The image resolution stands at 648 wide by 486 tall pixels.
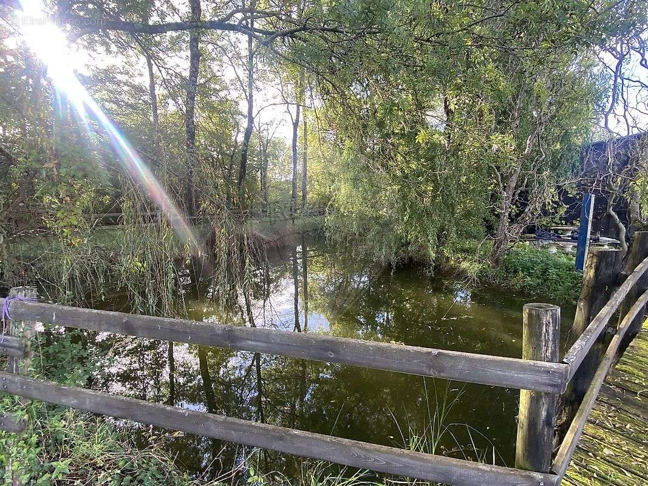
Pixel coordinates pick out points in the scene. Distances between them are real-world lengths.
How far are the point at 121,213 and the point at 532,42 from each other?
461 centimetres

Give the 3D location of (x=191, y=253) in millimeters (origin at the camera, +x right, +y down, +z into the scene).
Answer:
(-1694, 128, 4188)

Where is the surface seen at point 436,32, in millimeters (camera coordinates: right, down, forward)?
(1042, -1940, 3018)

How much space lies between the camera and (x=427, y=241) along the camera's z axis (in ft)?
30.0

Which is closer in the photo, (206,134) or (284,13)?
(284,13)

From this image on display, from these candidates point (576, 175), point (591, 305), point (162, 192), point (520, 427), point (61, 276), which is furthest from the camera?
point (576, 175)

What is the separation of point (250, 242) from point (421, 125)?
3315mm

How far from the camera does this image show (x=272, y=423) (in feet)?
13.7

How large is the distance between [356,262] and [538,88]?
7888mm

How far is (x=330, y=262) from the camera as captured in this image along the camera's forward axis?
13195mm

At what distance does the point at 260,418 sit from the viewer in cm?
420

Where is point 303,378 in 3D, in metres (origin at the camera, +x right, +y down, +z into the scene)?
(-0.32, 2.11, 5.11)

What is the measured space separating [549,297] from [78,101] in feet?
31.3

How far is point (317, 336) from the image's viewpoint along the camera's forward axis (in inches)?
67.2

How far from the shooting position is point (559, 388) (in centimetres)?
142

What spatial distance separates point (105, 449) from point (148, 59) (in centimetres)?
436

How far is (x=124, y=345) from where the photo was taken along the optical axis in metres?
5.52

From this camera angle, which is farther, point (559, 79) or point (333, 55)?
point (559, 79)

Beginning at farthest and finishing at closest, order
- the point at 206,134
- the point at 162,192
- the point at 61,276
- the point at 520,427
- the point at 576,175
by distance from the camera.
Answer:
the point at 576,175 > the point at 206,134 > the point at 61,276 > the point at 162,192 > the point at 520,427

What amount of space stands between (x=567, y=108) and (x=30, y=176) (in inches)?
388

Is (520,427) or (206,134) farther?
(206,134)

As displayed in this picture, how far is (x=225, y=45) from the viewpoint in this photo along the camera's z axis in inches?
218

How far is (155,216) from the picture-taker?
3.42 metres
